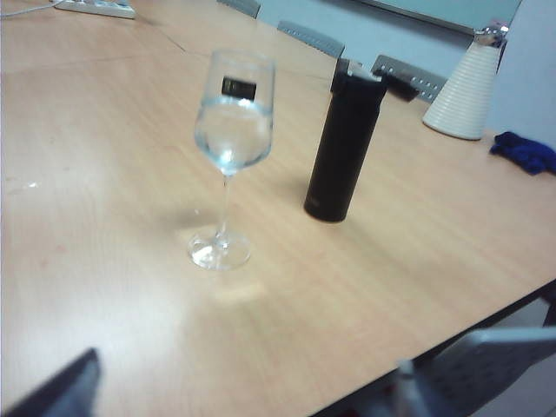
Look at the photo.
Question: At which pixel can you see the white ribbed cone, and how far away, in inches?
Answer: (465, 96), 41.4 inches

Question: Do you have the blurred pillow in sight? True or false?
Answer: false

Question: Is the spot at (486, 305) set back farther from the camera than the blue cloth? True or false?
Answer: false

